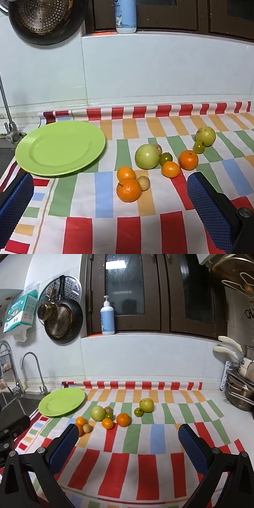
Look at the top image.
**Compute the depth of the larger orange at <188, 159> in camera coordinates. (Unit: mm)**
Maybe 336 mm.

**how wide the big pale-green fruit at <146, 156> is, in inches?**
Best guess: 2.0 in.

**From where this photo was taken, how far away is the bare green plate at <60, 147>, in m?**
The camera is 0.433 m from the bare green plate at <60, 147>.

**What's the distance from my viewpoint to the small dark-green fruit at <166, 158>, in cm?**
Looks like 35.3 cm.

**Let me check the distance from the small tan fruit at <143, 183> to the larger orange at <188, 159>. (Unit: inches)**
~4.1 in

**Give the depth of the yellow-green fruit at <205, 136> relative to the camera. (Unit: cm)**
I'd estimate 38.7 cm.

